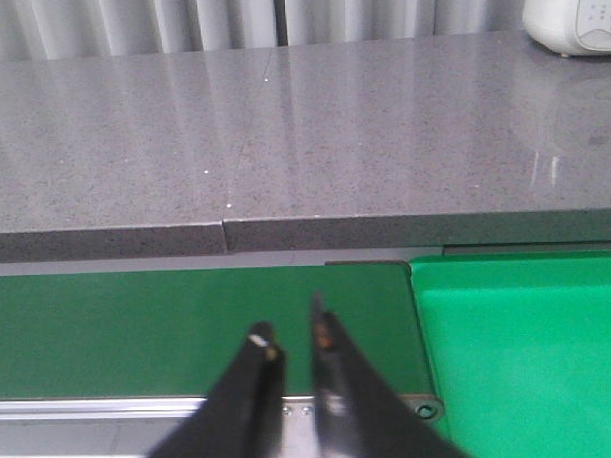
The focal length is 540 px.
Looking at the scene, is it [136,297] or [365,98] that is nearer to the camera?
[136,297]

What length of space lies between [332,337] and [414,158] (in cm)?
56.5

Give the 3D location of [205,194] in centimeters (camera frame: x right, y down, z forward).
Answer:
(-11.1, -3.8, 60.3)

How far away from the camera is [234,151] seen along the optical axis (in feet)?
2.264

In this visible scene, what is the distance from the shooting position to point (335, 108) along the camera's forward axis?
0.789 meters

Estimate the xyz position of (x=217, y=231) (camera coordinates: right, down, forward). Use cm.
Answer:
(-9.0, 0.2, 55.8)

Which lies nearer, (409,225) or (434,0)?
(409,225)

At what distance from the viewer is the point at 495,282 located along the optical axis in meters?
0.580

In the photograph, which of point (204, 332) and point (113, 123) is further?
point (113, 123)

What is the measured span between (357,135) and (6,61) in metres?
0.838

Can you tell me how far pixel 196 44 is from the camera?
43.34 inches

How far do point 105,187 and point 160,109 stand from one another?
0.244 m

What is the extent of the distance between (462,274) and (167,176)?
35.1 centimetres

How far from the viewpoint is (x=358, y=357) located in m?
0.093

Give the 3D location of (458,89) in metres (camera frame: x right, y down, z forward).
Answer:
(0.226, -0.207, 0.814)

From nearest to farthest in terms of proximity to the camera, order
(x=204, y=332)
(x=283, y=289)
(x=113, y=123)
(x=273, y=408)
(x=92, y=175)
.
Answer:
1. (x=273, y=408)
2. (x=204, y=332)
3. (x=283, y=289)
4. (x=92, y=175)
5. (x=113, y=123)

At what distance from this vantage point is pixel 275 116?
776 mm

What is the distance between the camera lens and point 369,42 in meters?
1.055

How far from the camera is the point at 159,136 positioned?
2.434 feet

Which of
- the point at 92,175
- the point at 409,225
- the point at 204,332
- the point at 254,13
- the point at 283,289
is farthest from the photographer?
the point at 254,13

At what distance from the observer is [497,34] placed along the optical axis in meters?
1.039

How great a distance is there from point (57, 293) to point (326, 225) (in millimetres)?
266

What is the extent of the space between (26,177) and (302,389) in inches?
18.26
